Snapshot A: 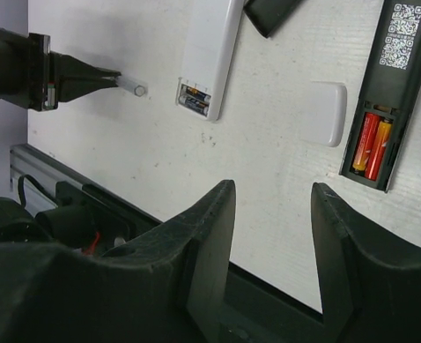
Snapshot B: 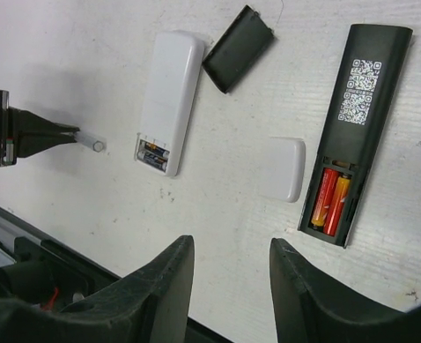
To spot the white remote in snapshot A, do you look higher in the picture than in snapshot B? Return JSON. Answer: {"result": "yes"}
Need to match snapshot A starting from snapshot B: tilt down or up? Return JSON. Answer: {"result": "down"}
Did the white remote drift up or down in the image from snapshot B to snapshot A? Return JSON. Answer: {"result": "up"}
